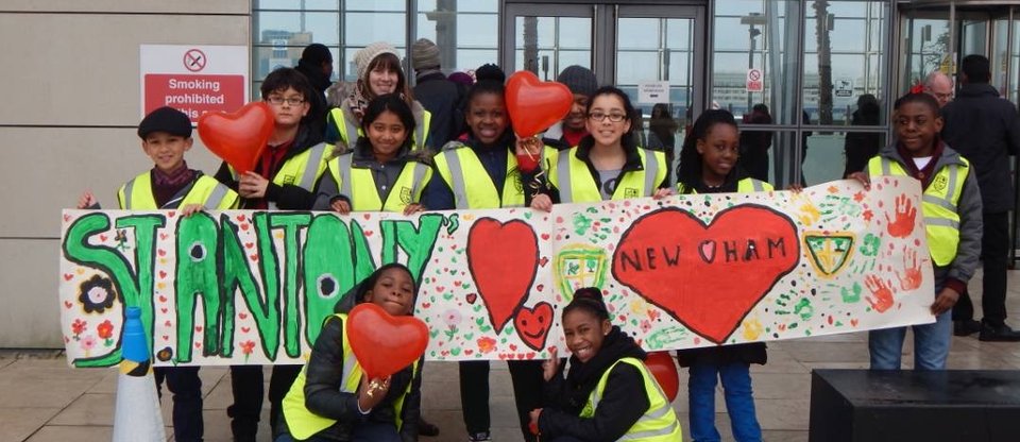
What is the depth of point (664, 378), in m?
4.992
